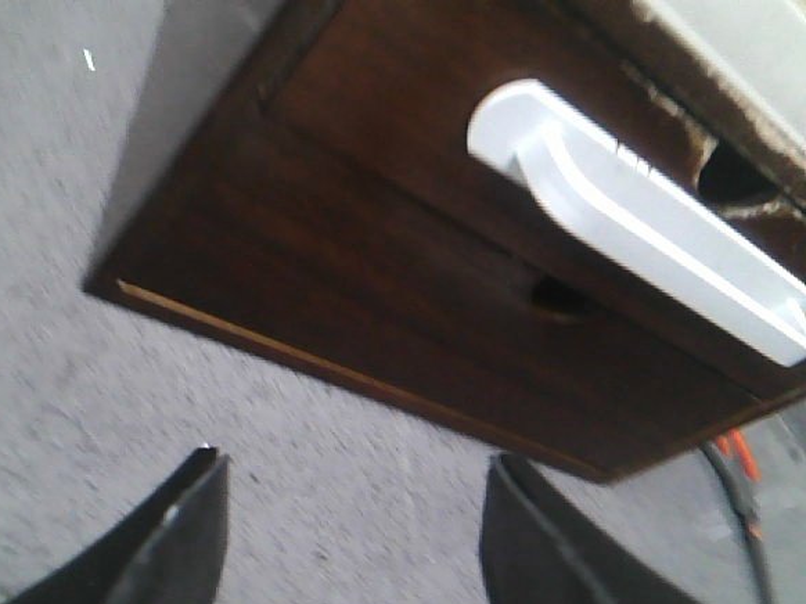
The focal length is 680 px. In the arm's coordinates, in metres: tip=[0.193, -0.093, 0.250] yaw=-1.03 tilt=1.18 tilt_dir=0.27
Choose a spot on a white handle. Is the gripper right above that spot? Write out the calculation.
White handle: pixel (709, 270)
Going straight down, the gripper lands: below the image
Gap right in the image ≈ 0.139 m
Gap up in the image ≈ 0.122 m
Image right, in the arm's axes = (cos(yaw), sin(yaw)) = (cos(-1.03), sin(-1.03)) = (0.515, -0.857)
Image up, in the arm's axes = (-sin(yaw), cos(yaw)) = (0.857, 0.515)
Move = gap right × image right + gap up × image up = 0.139 × (0.515, -0.857) + 0.122 × (0.857, 0.515) = (0.176, -0.056) m
Goal = tip + move = (0.193, -0.093) + (0.176, -0.056) = (0.369, -0.149) m
Length of the move = √(0.176² + (-0.056)²) = 0.185 m
Lined up (within 0.02 m)? 0.185 ≥ 0.02, so no
